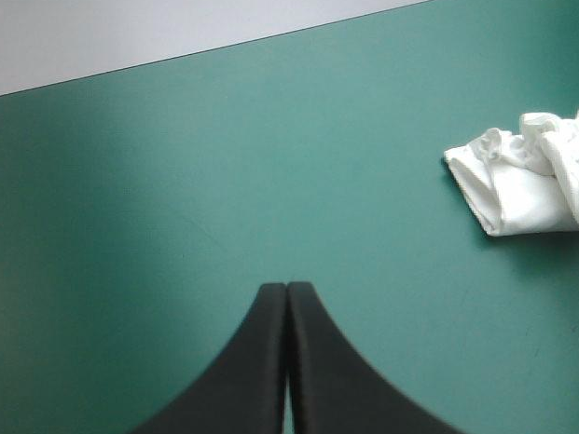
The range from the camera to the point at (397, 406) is 6.7 centimeters.
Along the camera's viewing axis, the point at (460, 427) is 42.3 centimeters out.
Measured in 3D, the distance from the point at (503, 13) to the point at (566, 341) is 51.1 centimeters.
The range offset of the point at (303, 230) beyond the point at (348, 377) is 43.1 centimeters.
